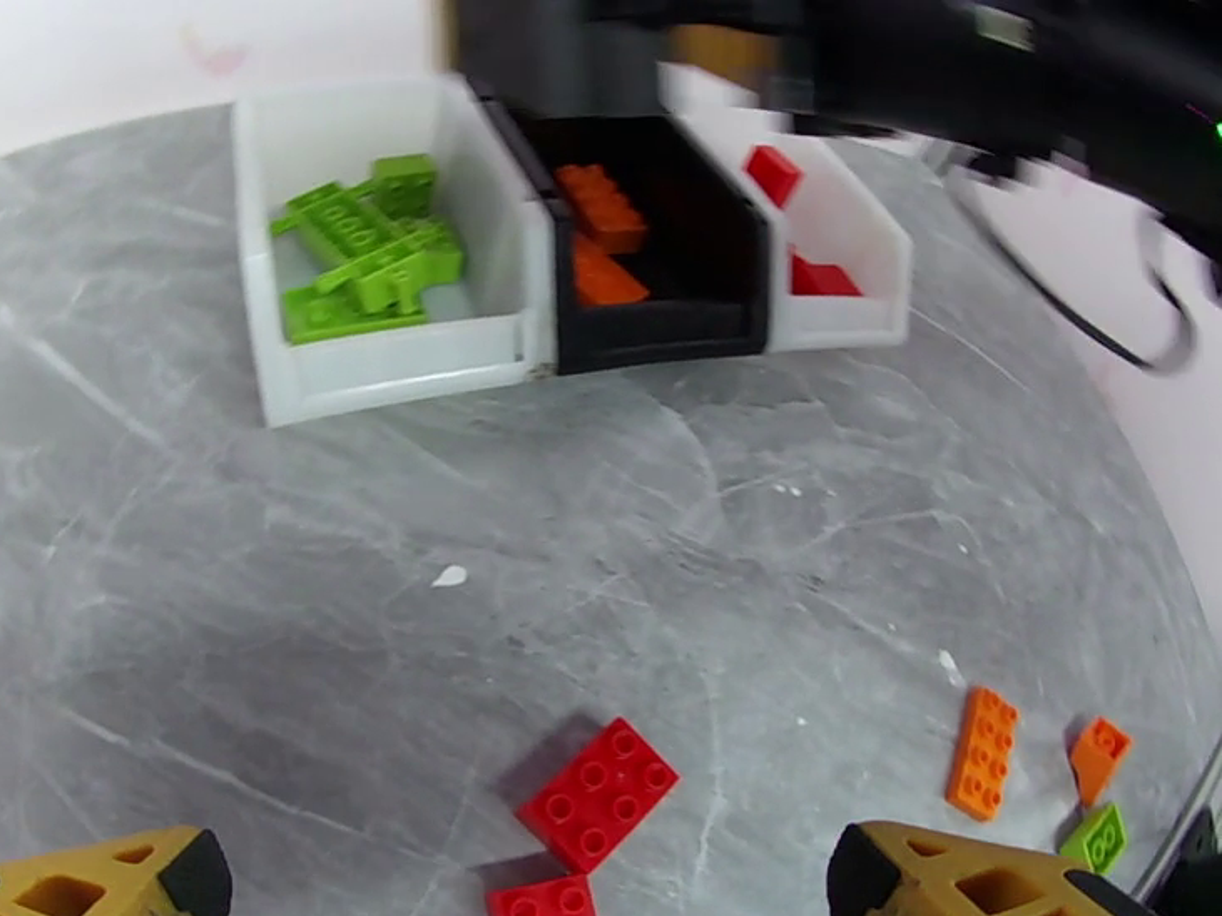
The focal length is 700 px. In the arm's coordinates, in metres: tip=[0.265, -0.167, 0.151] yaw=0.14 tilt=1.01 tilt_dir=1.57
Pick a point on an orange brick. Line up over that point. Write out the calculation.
Orange brick: pixel (978, 778)
Spot straight below the gripper: (442, 882)
Offset right in the picture ≈ 0.245 m
Offset up in the picture ≈ 0.025 m
Picture right, in the arm's axes = (cos(yaw), sin(yaw)) = (cos(0.14), sin(0.14)) = (0.990, 0.140)
Picture up, in the arm's axes = (-sin(yaw), cos(yaw)) = (-0.140, 0.990)
Move = offset right × picture right + offset up × picture up = 0.245 × (0.990, 0.140) + 0.025 × (-0.140, 0.990) = (0.239, 0.059) m
Target = tip + move = (0.265, -0.167) + (0.239, 0.059) = (0.504, -0.108) m
Distance to move = √(0.239² + 0.059²) = 0.246 m
Lined up to begin with (within 0.02 m)? 0.246 ≥ 0.02, so no
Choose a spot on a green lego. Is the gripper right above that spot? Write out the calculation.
Green lego: pixel (313, 315)
Spot straight below the gripper: (442, 882)
Offset right in the picture ≈ -0.074 m
Offset up in the picture ≈ 0.228 m
Picture right, in the arm's axes = (cos(yaw), sin(yaw)) = (cos(0.14), sin(0.14)) = (0.990, 0.140)
Picture up, in the arm's axes = (-sin(yaw), cos(yaw)) = (-0.140, 0.990)
Move = offset right × picture right + offset up × picture up = -0.074 × (0.990, 0.140) + 0.228 × (-0.140, 0.990) = (-0.105, 0.215) m
Target = tip + move = (0.265, -0.167) + (-0.105, 0.215) = (0.160, 0.048) m
Distance to move = √((-0.105)² + 0.215²) = 0.239 m
Lined up (within 0.02 m)? 0.239 ≥ 0.02, so no
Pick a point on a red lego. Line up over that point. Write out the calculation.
Red lego: pixel (616, 781)
Spot straight below the gripper: (442, 882)
Offset right in the picture ≈ 0.056 m
Offset up in the picture ≈ 0.036 m
Picture right, in the arm's axes = (cos(yaw), sin(yaw)) = (cos(0.14), sin(0.14)) = (0.990, 0.140)
Picture up, in the arm's axes = (-sin(yaw), cos(yaw)) = (-0.140, 0.990)
Move = offset right × picture right + offset up × picture up = 0.056 × (0.990, 0.140) + 0.036 × (-0.140, 0.990) = (0.050, 0.043) m
Target = tip + move = (0.265, -0.167) + (0.050, 0.043) = (0.315, -0.124) m
Distance to move = √(0.050² + 0.043²) = 0.066 m
Lined up to begin with (within 0.02 m)? 0.066 ≥ 0.02, so no
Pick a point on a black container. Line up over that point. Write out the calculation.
Black container: pixel (704, 263)
Spot straight below the gripper: (442, 882)
Offset right in the picture ≈ 0.117 m
Offset up in the picture ≈ 0.294 m
Picture right, in the arm's axes = (cos(yaw), sin(yaw)) = (cos(0.14), sin(0.14)) = (0.990, 0.140)
Picture up, in the arm's axes = (-sin(yaw), cos(yaw)) = (-0.140, 0.990)
Move = offset right × picture right + offset up × picture up = 0.117 × (0.990, 0.140) + 0.294 × (-0.140, 0.990) = (0.075, 0.307) m
Target = tip + move = (0.265, -0.167) + (0.075, 0.307) = (0.340, 0.140) m
Distance to move = √(0.075² + 0.307²) = 0.316 m
Lined up to begin with (within 0.02 m)? 0.316 ≥ 0.02, so no
